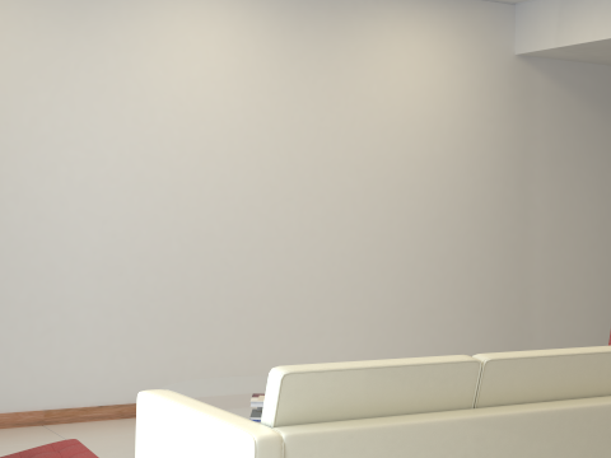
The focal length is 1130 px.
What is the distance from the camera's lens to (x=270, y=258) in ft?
27.0

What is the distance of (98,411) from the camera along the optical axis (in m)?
7.63

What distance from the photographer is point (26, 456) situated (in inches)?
192

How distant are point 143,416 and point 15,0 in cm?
400

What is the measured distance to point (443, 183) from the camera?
897 cm

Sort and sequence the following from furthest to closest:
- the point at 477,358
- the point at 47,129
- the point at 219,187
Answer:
the point at 219,187, the point at 47,129, the point at 477,358

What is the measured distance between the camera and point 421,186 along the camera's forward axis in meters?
8.87

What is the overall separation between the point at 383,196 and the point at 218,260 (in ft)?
4.80

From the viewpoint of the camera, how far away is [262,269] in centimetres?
821

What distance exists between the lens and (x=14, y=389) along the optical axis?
7366 millimetres

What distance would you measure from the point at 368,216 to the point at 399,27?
4.96ft

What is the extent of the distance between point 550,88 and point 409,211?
70.8 inches

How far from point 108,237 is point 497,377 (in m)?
4.25

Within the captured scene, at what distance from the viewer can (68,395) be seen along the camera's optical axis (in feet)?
24.7

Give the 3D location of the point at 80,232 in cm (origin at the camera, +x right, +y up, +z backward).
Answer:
(-148, -2, -755)

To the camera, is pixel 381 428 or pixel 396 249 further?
pixel 396 249

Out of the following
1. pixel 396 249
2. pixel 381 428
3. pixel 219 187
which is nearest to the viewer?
pixel 381 428

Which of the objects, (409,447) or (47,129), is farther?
(47,129)

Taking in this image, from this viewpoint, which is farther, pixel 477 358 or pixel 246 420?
pixel 477 358

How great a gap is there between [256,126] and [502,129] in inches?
89.3

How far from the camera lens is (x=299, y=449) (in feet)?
11.4

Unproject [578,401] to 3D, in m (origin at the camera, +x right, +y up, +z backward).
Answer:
(0.99, -0.62, -4.07)

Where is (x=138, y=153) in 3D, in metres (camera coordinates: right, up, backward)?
(-1.14, 0.52, -7.72)
